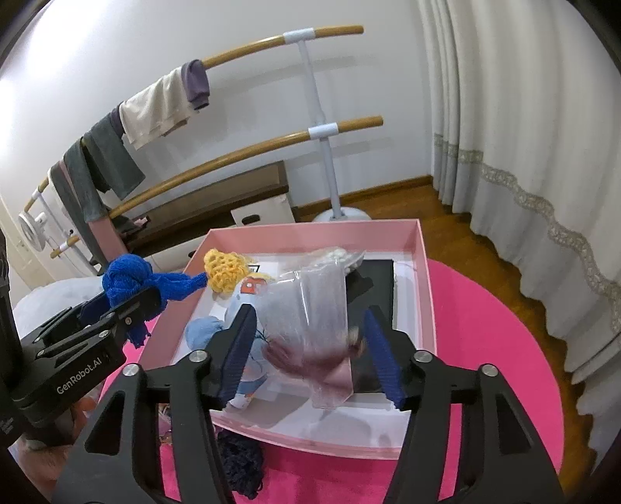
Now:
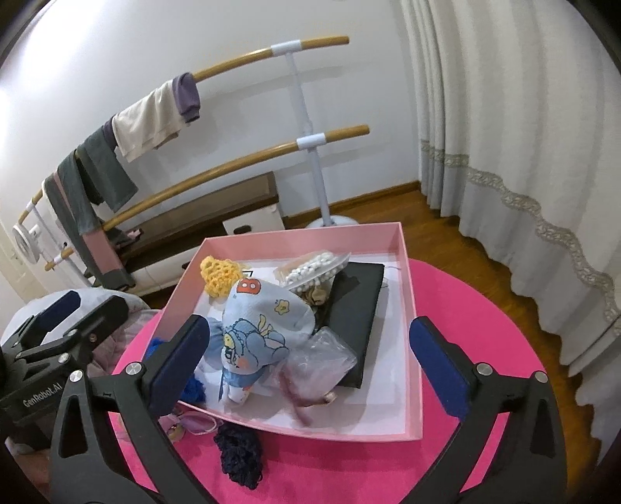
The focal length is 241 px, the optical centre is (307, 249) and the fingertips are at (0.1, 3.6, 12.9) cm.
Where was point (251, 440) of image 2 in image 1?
[253, 449]
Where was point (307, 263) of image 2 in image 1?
[319, 260]
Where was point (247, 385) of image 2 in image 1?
[249, 392]
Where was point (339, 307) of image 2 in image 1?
[352, 309]
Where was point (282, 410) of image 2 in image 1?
[286, 417]
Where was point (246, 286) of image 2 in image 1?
[251, 286]
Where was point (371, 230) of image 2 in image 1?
[388, 226]
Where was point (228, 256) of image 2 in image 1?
[234, 248]
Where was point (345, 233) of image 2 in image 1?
[360, 229]
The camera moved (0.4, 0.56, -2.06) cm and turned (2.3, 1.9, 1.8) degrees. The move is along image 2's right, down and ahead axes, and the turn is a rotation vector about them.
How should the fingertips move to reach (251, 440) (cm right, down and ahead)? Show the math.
Match in image 1: (253, 449)
Lens distortion: too large to triangulate
Estimated depth ≈ 15.3 cm
Right of the camera ≈ -4.8 cm
Down from the camera ≈ 16.4 cm
From the fingertips = (right, down, depth) - fingertips = (-4.8, 16.4, 15.3) - (0.1, 3.6, 12.9) = (-4.9, 12.8, 2.4) cm
Between the fingers? no
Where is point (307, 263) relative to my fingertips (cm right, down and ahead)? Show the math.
Match in image 1: (319, 260)
Lens distortion: small
Corrected for the turn = (319, 260) rotated by (-2.3, -1.9, -1.8) degrees = (312, 269)
Parallax in y = 269 - 263 = 6 px, too small to triangulate
Estimated depth ≈ 25.1 cm
Right of the camera = (x - centre x) · depth / focal length = (307 - 307) · 25.1 / 241 = 0.0 cm
Down from the camera = (y - centre y) · depth / focal length = (263 - 249) · 25.1 / 241 = 1.5 cm
From the fingertips = (right, down, depth) - fingertips = (0.0, 1.5, 25.1) - (0.1, 3.6, 12.9) = (-0.1, -2.1, 12.2) cm
Between the fingers? no
